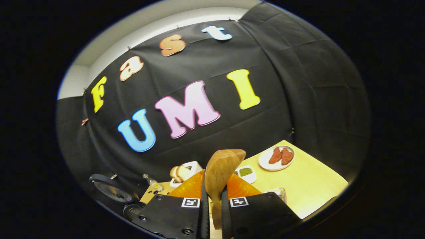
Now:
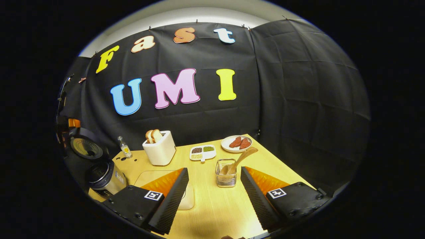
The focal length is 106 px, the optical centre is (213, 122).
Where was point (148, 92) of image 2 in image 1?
[158, 122]
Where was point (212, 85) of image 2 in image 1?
[229, 94]
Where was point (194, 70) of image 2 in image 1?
[201, 82]
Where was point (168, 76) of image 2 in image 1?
[173, 98]
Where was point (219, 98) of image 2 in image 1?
[242, 107]
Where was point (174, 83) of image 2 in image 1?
[183, 104]
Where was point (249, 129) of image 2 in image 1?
[282, 131]
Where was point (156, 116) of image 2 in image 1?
[176, 145]
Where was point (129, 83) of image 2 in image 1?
[134, 117]
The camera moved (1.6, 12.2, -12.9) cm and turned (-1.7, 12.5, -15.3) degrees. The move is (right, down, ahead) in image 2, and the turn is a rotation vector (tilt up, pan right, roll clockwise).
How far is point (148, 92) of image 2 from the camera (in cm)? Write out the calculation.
Same point in image 1: (158, 122)
Lens distortion: too large to triangulate
Depth by eye: about 67.5 cm
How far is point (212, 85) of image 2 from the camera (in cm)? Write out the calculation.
Same point in image 1: (229, 94)
Lens distortion: too large to triangulate
Depth by eye: about 80.5 cm
